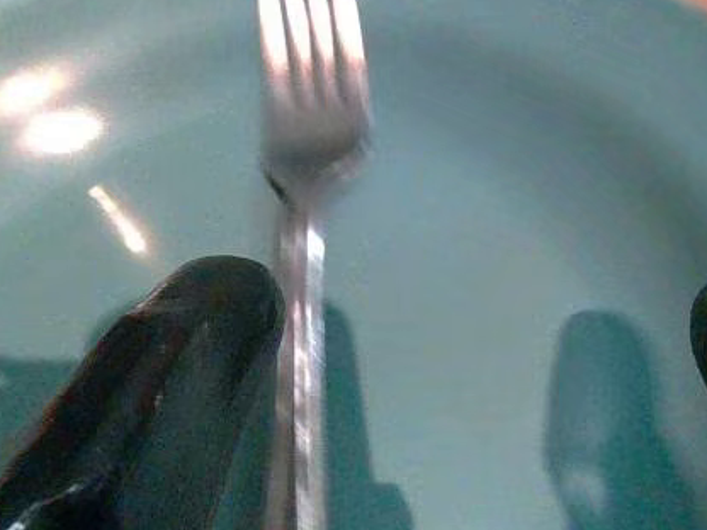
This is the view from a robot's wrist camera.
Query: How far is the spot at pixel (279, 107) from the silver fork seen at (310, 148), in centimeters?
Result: ~1.2cm.
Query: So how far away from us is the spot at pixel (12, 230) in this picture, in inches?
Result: ~6.0in.
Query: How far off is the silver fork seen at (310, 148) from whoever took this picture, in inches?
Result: ~6.0in.
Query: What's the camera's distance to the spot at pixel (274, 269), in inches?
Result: ~5.6in.
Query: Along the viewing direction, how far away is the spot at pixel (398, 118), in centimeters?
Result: ~15.3cm.
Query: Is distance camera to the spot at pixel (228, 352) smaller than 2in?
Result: Nope.
